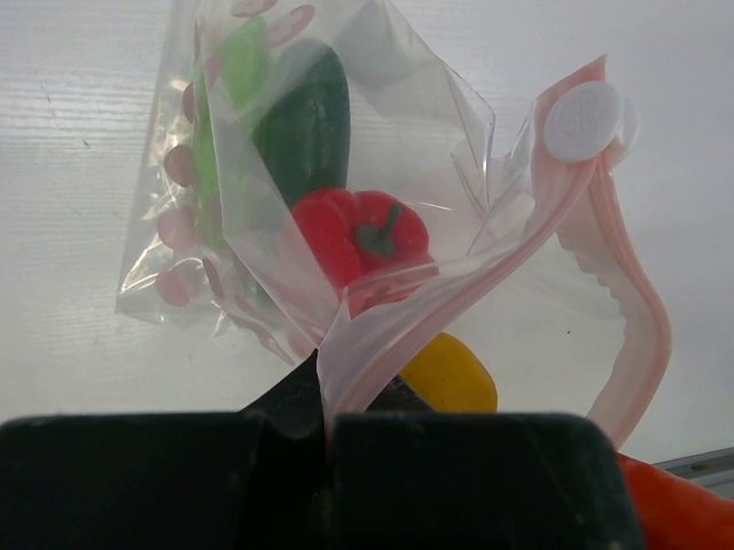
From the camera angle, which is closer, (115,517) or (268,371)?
(115,517)

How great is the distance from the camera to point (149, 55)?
26.4 cm

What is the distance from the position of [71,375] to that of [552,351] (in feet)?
1.26

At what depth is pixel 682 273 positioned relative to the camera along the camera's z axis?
41.6cm

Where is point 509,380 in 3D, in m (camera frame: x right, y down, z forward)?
(0.125, 0.089, 0.401)

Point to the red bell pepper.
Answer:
(361, 235)

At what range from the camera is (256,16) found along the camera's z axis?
26.8 centimetres

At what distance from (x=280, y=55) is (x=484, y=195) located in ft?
0.56

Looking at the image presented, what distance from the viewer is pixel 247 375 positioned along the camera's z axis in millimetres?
338

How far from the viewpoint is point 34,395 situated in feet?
1.00

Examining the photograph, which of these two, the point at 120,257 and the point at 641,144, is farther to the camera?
the point at 641,144

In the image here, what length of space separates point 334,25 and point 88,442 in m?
0.30

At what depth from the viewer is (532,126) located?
13.14 inches

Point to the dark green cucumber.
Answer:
[304, 126]

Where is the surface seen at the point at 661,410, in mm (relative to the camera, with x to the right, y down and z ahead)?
(304, 135, 465)

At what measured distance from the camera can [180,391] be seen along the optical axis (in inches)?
12.95

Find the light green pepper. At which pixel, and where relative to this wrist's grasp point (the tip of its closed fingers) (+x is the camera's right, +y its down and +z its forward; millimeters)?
(237, 69), offset (-74, -145, 121)

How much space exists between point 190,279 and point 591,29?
339mm

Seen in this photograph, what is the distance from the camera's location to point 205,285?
305 mm

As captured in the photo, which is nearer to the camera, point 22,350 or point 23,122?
point 23,122
